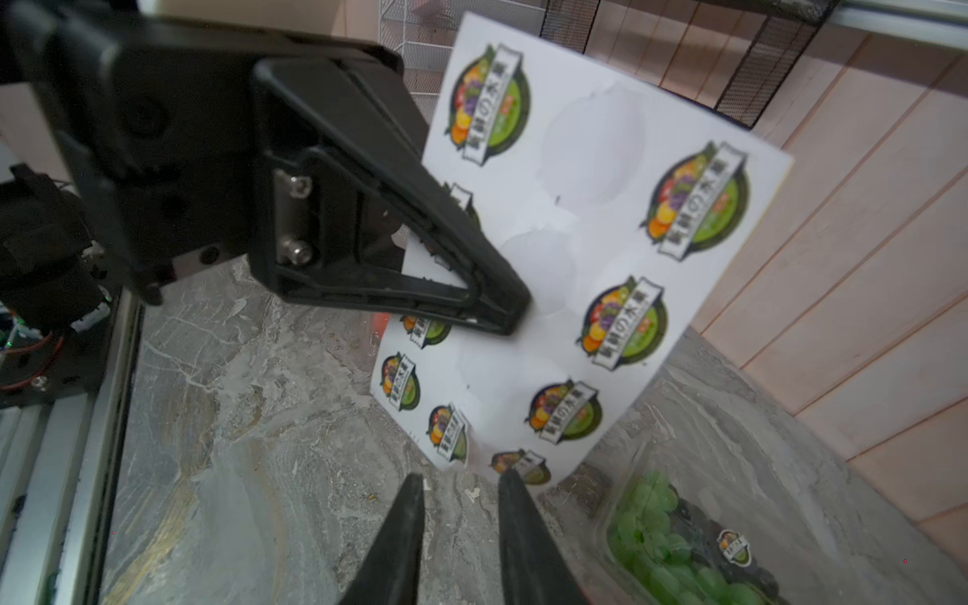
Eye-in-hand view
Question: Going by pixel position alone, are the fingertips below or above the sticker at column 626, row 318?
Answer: The fingertips appear below the sticker at column 626, row 318 in the photo.

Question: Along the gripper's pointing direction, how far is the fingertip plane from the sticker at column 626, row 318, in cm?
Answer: The sticker at column 626, row 318 is 1.4 cm ahead.

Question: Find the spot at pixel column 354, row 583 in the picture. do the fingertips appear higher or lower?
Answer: The fingertips are higher in the picture.

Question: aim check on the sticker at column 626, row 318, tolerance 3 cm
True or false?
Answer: False.

